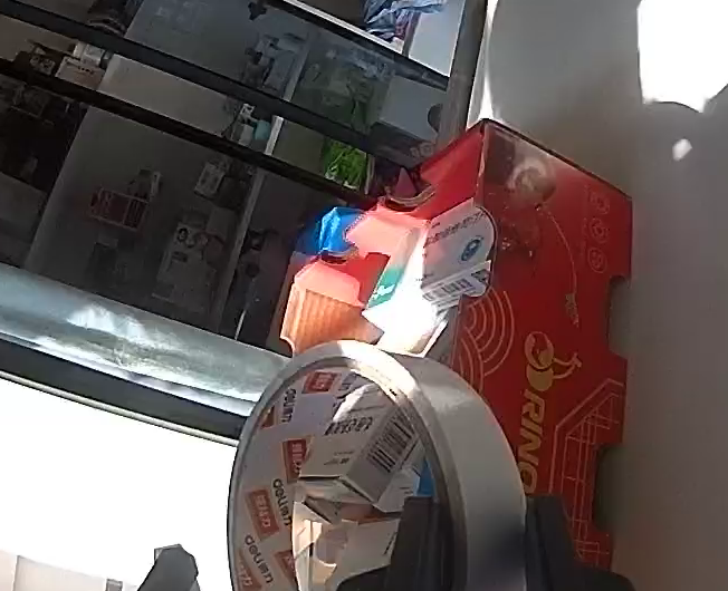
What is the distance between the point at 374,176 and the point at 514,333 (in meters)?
1.522

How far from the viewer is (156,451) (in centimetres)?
104.0

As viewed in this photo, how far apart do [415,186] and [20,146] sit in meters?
1.369

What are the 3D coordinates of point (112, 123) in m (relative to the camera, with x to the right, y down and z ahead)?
(-0.596, -0.400, 1.495)

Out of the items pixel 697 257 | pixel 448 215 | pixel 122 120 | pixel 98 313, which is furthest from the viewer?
pixel 122 120

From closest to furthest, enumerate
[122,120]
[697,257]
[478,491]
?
[478,491] → [697,257] → [122,120]

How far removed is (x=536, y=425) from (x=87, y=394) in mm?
916

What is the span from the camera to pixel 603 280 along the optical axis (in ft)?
0.955

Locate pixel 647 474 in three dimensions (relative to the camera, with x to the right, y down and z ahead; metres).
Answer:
(0.112, 0.072, 0.252)

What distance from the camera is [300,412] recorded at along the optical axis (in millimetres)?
168

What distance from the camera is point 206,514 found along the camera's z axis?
105.2 centimetres

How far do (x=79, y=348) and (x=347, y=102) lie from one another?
106.9cm

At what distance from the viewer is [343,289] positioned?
47.6 centimetres

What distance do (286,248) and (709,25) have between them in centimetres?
135.8

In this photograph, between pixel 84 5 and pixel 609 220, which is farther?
pixel 84 5

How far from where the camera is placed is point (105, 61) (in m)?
1.511

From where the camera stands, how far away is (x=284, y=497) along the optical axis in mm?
172

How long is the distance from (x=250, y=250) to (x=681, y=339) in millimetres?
1383

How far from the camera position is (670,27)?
0.325 metres

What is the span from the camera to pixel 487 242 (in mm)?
291

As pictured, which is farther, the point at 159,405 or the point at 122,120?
the point at 122,120

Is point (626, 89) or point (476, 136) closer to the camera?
point (476, 136)

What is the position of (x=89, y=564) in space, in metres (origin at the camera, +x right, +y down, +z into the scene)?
(-0.449, 0.411, 0.968)
